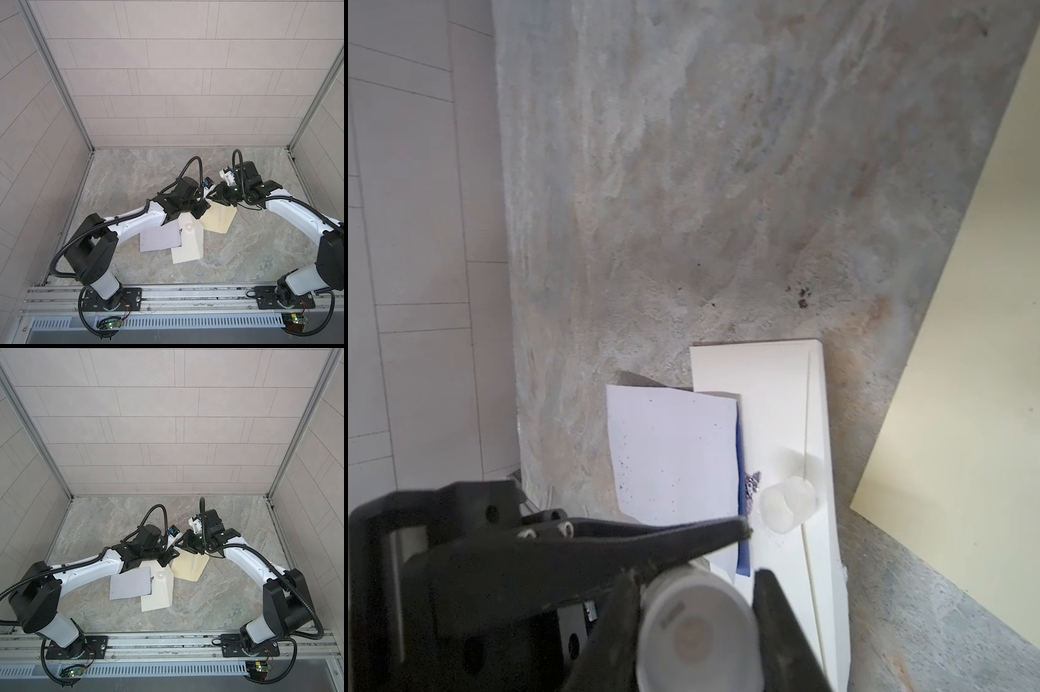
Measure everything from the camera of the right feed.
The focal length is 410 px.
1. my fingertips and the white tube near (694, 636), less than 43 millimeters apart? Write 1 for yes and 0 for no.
1
